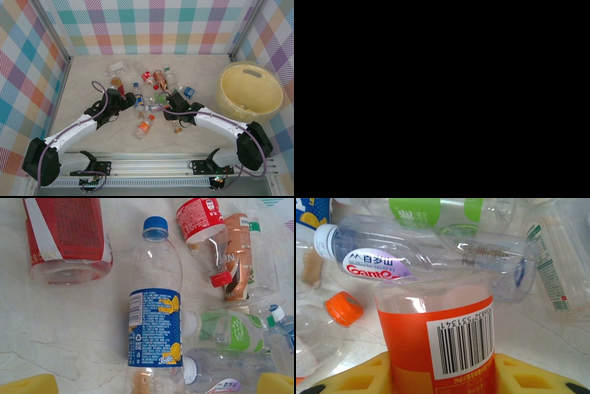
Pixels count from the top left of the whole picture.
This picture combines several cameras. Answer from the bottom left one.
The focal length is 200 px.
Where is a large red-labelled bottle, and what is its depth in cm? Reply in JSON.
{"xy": [66, 227], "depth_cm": 15.2}
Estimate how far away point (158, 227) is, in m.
0.233
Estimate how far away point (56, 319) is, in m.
0.195
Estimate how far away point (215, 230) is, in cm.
27.8
